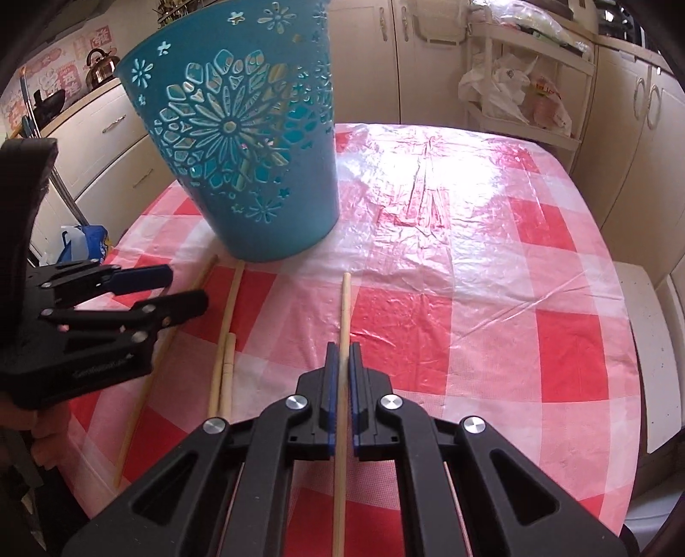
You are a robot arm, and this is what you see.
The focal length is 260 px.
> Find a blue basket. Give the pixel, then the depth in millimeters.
<257, 172>, 120 millimeters
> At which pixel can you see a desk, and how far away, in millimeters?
<535, 257>, 148 millimeters
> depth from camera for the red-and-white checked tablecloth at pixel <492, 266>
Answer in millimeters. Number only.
149
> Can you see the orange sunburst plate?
Nope.
